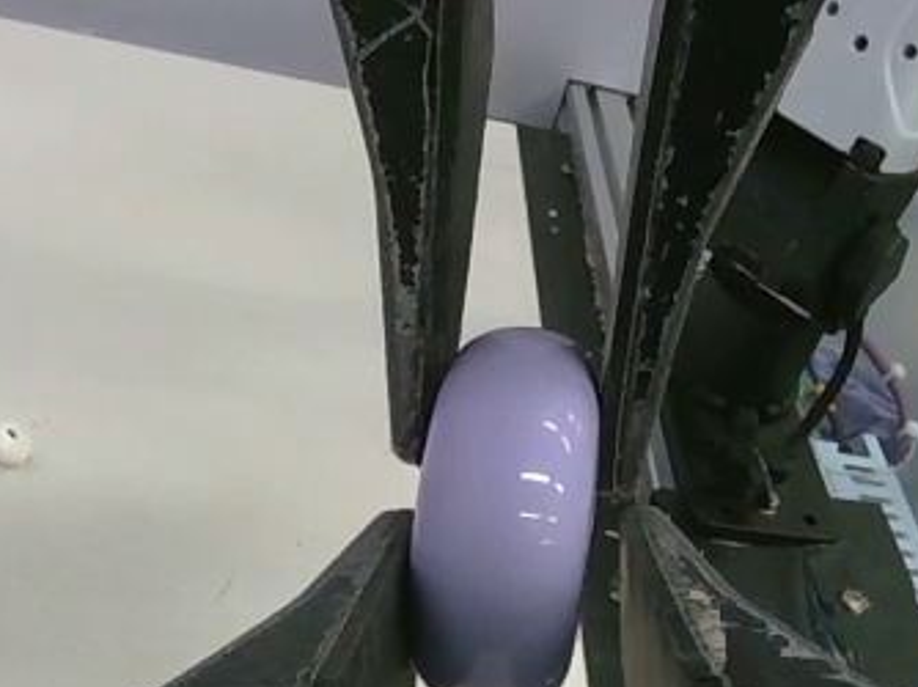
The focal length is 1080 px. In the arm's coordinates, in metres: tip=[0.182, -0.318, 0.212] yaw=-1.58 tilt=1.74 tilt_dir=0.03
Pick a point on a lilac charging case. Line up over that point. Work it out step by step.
Lilac charging case: at (507, 474)
Going straight down, the gripper lands at: (516, 529)
Gap right in the picture: about -0.007 m
Gap up in the picture: about -0.016 m (measured in the arm's xy plane; from this camera angle, the point appears above the landing spot)
Picture right, in the arm's axes = (cos(yaw), sin(yaw)) = (cos(-1.58), sin(-1.58)) = (-0.009, -1.000)
Picture up, in the arm's axes = (-sin(yaw), cos(yaw)) = (1.000, -0.009)
Move = gap right * picture right + gap up * picture up = -0.007 * (-0.009, -1.000) + (-0.016) * (1.000, -0.009) = (-0.016, 0.007) m
Goal = tip + move = (0.182, -0.318) + (-0.016, 0.007) = (0.166, -0.311) m
Distance to move = sqrt((-0.016)^2 + 0.007^2) = 0.017 m
Already lined up (within 0.02 m)? 0.017 < 0.02, so yes
